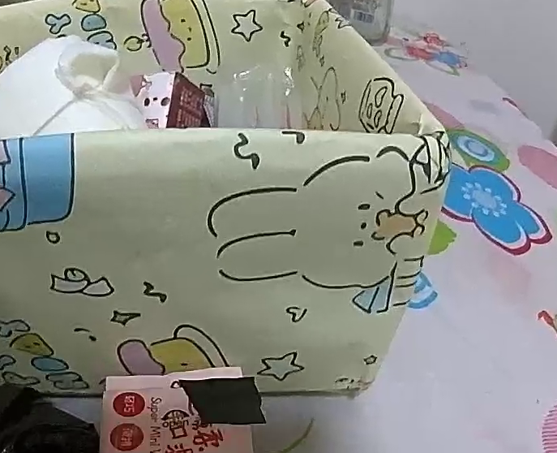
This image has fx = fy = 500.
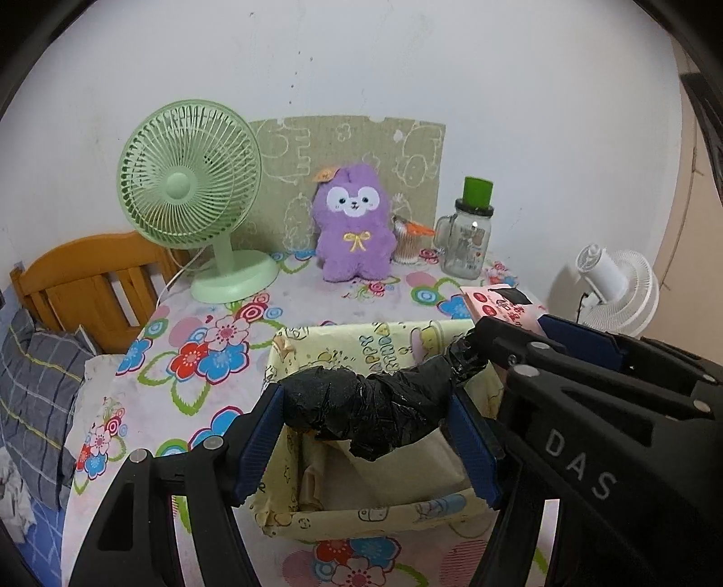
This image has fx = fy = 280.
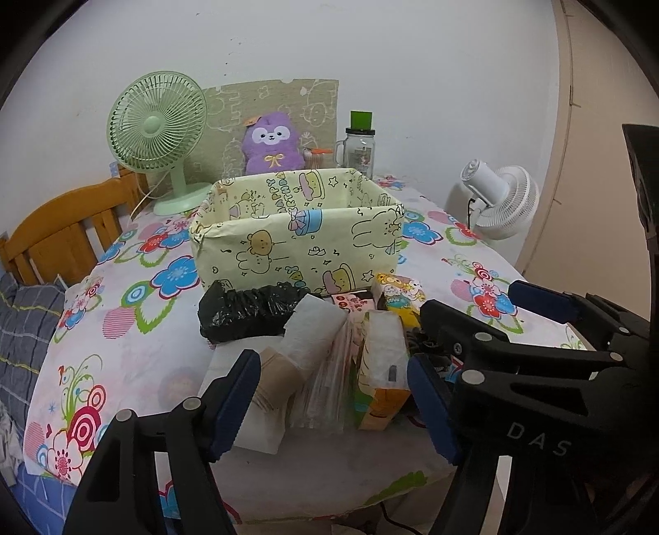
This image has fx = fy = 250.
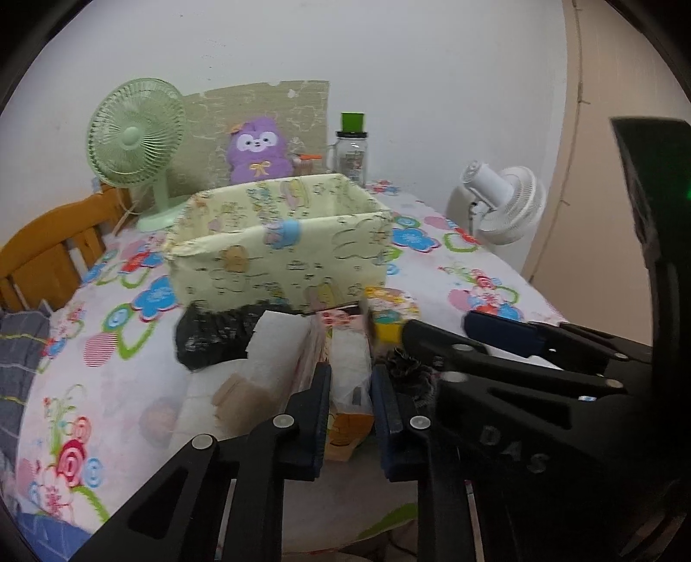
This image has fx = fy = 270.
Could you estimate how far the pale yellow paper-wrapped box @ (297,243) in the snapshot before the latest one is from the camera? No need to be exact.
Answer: 21 cm
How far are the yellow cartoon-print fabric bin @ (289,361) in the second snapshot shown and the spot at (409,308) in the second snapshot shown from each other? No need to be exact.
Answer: 24 cm
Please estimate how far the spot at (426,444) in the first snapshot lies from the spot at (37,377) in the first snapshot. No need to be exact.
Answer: 13 cm
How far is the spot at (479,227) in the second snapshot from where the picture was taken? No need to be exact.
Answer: 44 cm
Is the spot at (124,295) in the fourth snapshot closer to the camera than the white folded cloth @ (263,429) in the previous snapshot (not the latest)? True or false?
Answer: false
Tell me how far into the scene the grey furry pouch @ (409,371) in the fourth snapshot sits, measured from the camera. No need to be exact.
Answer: 15 cm
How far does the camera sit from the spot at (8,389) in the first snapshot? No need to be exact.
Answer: 12 cm
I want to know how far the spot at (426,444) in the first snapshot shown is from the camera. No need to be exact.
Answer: 15 cm
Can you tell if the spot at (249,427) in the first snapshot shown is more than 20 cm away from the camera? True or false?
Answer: false
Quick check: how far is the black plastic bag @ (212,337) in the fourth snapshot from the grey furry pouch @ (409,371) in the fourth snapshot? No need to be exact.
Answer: 14 cm
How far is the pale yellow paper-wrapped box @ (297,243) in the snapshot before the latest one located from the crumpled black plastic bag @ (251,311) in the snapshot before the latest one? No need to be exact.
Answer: 7 cm
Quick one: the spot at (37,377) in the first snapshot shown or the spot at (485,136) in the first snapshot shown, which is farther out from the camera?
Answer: the spot at (485,136) in the first snapshot shown
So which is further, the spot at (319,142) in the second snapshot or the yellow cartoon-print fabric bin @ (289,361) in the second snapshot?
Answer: the spot at (319,142) in the second snapshot
